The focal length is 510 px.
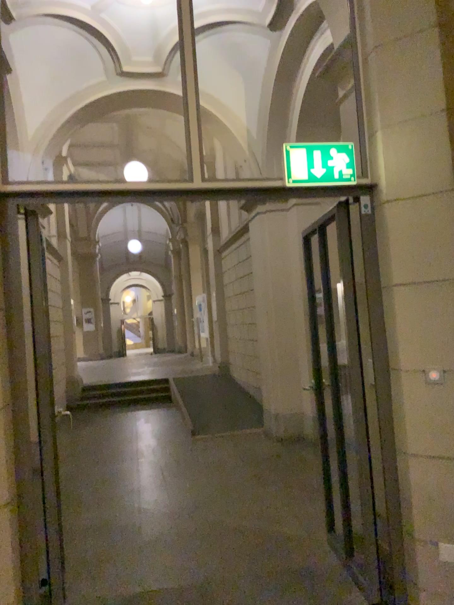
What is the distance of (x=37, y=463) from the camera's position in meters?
2.30

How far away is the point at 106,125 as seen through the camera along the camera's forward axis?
2.40 m

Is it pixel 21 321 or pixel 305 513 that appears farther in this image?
pixel 305 513

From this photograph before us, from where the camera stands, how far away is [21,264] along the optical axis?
231 cm

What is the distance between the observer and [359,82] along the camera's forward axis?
8.38 ft

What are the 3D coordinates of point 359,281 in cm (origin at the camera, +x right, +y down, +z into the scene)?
(69, -8, 261)

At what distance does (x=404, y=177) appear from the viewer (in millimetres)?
2381

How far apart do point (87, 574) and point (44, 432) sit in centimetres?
128

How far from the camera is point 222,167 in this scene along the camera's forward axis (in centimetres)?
248

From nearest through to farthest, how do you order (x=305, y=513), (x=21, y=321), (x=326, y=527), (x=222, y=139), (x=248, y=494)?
(x=21, y=321), (x=222, y=139), (x=326, y=527), (x=305, y=513), (x=248, y=494)

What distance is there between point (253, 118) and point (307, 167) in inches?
14.5

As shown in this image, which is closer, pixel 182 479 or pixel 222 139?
pixel 222 139

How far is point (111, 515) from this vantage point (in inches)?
157

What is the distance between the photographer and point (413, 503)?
2391mm

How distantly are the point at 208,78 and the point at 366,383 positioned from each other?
1.73m

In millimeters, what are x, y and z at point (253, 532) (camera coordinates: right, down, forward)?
(186, 1628, 3488)

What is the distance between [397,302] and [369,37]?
133cm

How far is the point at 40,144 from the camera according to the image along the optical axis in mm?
2330

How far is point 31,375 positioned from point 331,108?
2339 millimetres

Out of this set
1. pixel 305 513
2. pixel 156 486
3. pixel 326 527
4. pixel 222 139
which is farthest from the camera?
pixel 156 486

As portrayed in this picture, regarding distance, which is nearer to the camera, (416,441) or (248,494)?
(416,441)

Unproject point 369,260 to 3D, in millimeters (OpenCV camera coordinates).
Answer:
(724, -182, 2562)

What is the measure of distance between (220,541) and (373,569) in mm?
1076
